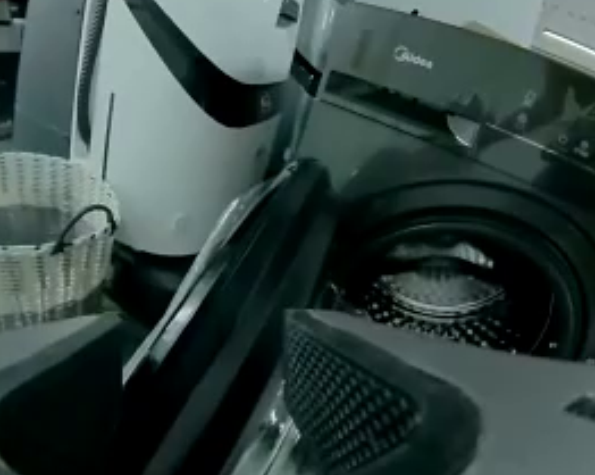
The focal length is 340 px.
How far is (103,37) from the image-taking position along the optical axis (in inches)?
21.01

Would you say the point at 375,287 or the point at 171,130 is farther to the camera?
the point at 375,287

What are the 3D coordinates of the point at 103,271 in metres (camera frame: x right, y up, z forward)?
(-0.352, -0.078, 0.581)

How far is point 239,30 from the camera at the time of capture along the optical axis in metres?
0.582

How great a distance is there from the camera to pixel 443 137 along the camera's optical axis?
38.8 cm

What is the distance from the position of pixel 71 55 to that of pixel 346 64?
1.979 ft

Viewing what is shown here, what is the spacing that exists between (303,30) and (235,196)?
0.786 m

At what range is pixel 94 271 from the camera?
1.786ft

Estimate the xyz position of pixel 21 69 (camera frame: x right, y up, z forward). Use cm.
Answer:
(-70.3, 40.9, 62.2)

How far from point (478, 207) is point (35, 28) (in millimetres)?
973

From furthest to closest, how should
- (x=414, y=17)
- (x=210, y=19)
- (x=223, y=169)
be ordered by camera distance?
1. (x=223, y=169)
2. (x=210, y=19)
3. (x=414, y=17)

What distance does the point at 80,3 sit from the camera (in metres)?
0.510

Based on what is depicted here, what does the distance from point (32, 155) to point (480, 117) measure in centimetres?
86.2

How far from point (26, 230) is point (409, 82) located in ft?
2.755

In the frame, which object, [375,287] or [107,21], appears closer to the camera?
[107,21]

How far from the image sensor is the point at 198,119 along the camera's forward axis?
0.623 metres

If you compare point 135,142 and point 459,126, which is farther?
point 135,142

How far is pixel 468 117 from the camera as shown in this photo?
36.8 cm

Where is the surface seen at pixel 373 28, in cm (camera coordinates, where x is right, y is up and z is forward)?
(10.3, 24.3, 37.0)

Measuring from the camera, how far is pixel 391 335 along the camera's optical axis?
84mm

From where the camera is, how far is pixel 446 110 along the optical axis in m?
0.374

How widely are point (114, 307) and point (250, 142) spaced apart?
58.8 centimetres

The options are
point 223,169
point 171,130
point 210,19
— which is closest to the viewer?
point 210,19
